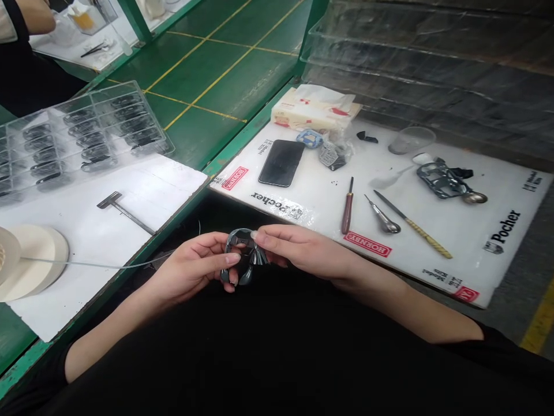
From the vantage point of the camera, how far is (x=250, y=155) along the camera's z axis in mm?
467

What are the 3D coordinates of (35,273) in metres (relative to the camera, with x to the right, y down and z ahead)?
(-0.499, 0.185, 0.253)

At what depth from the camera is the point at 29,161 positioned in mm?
349

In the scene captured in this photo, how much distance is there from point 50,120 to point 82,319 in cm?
71.9

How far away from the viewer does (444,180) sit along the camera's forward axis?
501 mm

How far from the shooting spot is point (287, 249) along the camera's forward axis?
23.8 centimetres

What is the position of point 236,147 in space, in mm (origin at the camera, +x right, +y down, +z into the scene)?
(-107, -210, 476)

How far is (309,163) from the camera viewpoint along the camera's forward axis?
478 millimetres

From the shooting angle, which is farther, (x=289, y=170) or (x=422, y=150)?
(x=422, y=150)

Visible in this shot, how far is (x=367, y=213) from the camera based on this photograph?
457 millimetres

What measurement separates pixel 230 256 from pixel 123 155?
1.555 ft

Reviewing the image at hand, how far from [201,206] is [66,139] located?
21.78 inches

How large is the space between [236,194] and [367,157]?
1.054ft

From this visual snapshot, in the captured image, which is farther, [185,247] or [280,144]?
[280,144]

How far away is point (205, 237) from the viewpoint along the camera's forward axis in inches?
9.90

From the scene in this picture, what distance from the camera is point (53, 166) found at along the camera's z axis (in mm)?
358

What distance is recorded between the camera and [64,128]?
0.392 metres

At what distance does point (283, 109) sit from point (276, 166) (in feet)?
0.576

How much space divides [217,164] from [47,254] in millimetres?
480

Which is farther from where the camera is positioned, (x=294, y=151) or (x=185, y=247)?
(x=294, y=151)

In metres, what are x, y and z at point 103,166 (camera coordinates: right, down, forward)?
(-0.454, -0.149, 0.379)
